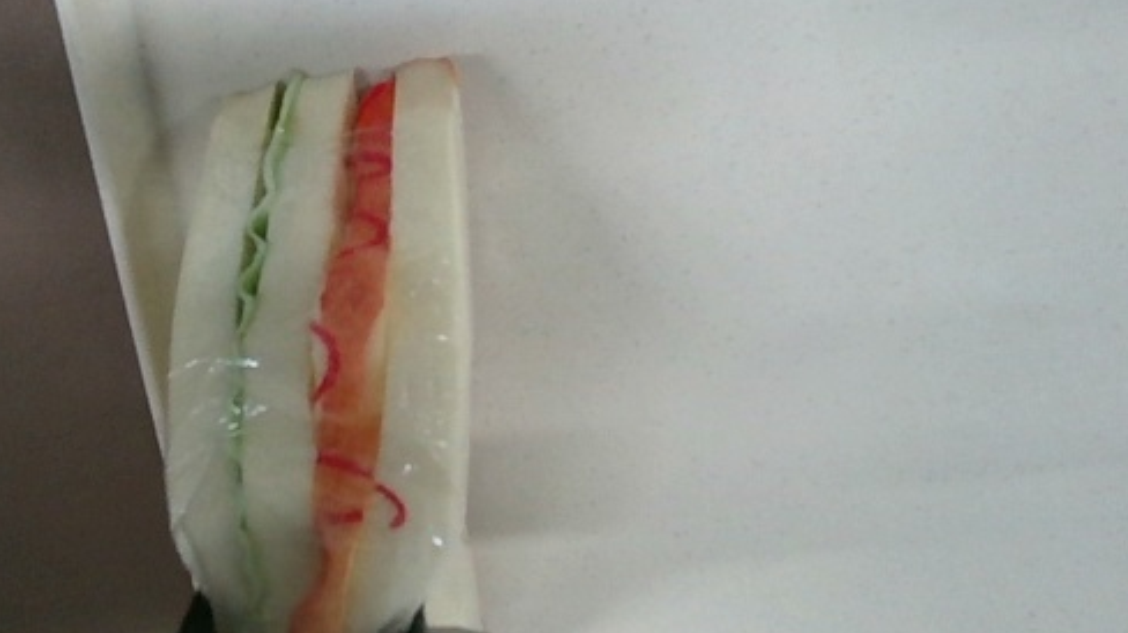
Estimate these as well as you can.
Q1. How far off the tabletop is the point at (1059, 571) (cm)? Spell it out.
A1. zero centimetres

